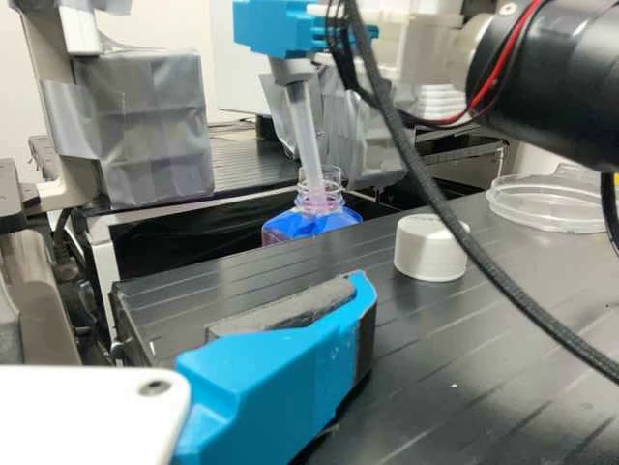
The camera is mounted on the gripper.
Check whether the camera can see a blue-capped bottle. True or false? False.
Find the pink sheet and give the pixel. No pink sheet in view, so I can't say.
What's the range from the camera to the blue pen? I can't answer that: there isn't a blue pen in the photo.
